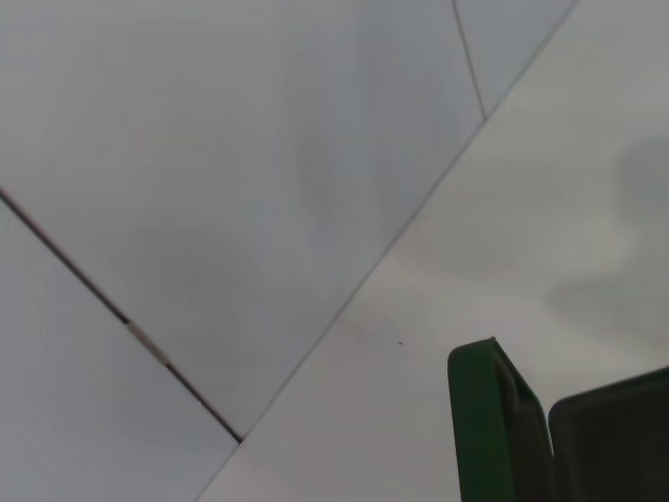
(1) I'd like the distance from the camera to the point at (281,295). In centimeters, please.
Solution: 48.5 centimeters
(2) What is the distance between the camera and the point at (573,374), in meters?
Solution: 0.424 meters
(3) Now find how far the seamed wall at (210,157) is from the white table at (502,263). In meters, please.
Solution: 0.250 meters
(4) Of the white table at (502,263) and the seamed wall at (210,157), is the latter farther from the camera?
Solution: no
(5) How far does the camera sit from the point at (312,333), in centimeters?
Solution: 52.4 centimeters
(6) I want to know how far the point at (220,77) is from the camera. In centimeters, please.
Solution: 39.9 centimeters
